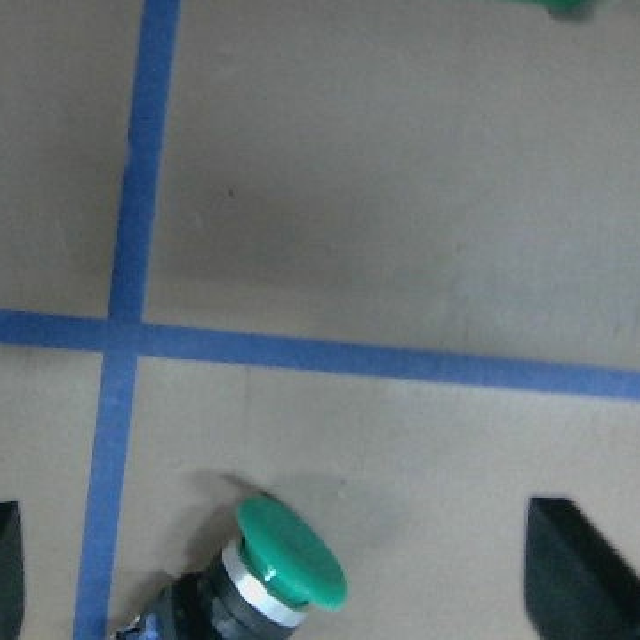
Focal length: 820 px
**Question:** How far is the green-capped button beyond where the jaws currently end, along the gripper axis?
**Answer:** About 5.8 centimetres.

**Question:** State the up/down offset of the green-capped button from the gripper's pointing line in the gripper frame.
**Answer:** Down: 4.0 centimetres.

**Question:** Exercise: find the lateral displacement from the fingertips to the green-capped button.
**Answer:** Right: 0.7 centimetres.

